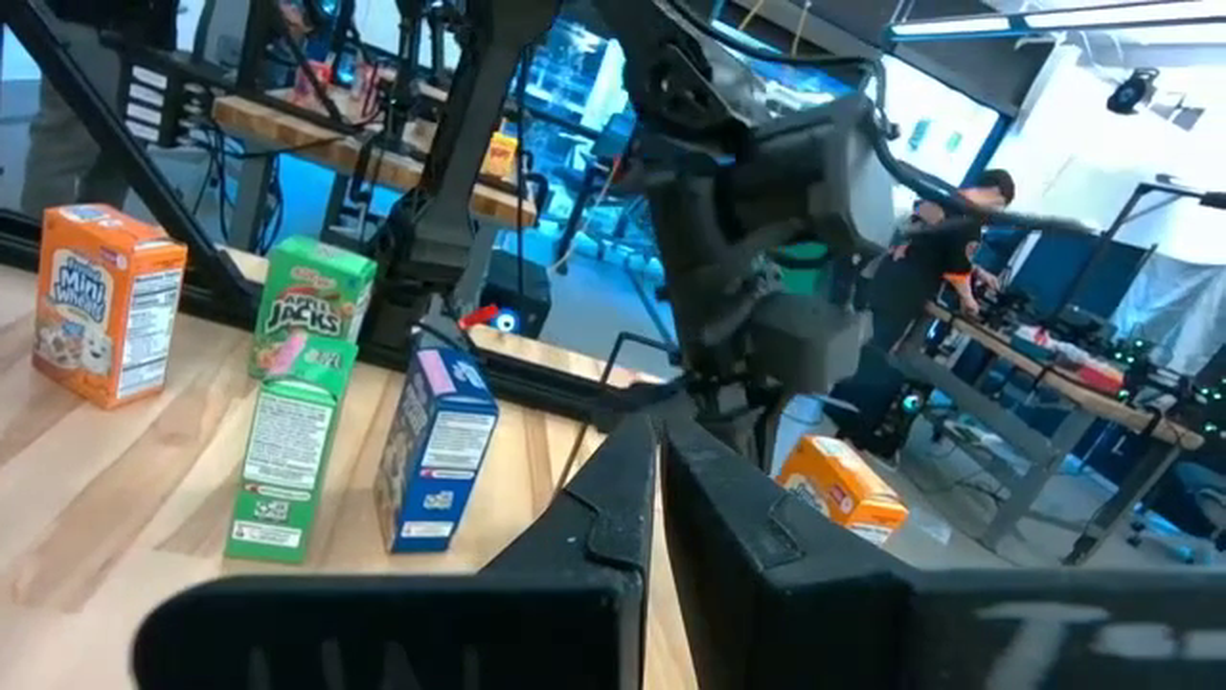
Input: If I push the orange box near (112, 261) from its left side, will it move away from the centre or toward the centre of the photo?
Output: toward the centre
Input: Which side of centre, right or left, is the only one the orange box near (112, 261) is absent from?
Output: right
